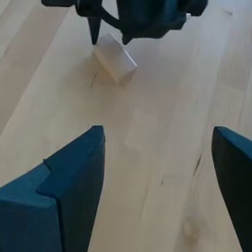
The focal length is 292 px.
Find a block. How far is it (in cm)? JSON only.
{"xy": [113, 63], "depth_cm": 38.5}
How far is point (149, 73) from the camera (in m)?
0.41
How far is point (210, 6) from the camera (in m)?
0.47
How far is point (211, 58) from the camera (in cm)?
43.4
